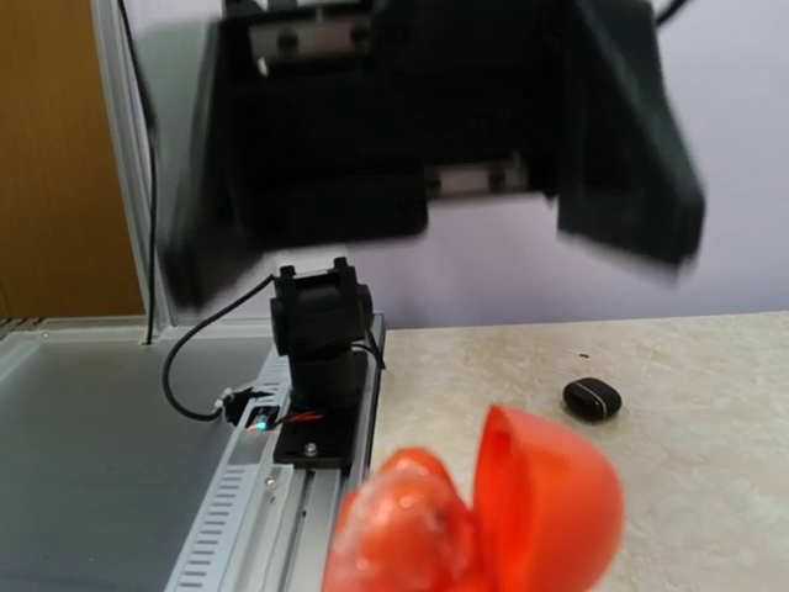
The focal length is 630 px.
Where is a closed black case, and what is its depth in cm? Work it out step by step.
Location: (591, 398)
Edge pixels: (565, 386), (616, 412)
Apparent size = sqrt((616 - 565)^2 + (412 - 386)^2) = 57 px
Real size: about 5.5 cm
Distance from the camera = focal length * real size / apparent size = 630 * 5.5 / 57 = 60.8 cm
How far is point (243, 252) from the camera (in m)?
0.15
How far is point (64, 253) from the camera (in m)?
0.85
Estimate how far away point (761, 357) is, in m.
0.64
